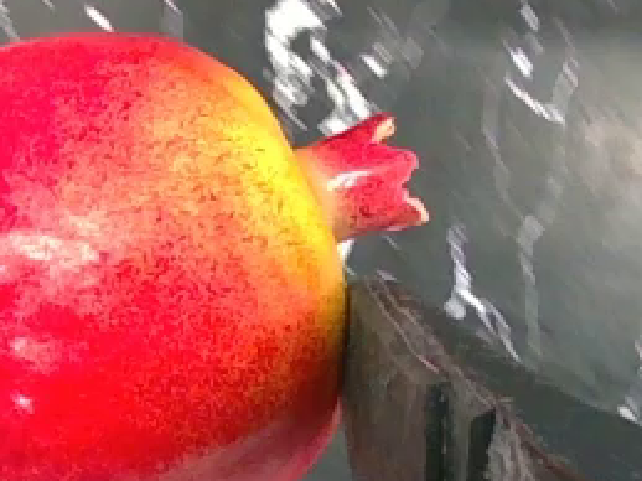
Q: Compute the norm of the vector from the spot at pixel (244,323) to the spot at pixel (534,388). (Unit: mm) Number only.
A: 34
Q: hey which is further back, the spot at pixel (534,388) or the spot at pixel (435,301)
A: spot at pixel (435,301)
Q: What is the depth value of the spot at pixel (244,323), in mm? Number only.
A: 126
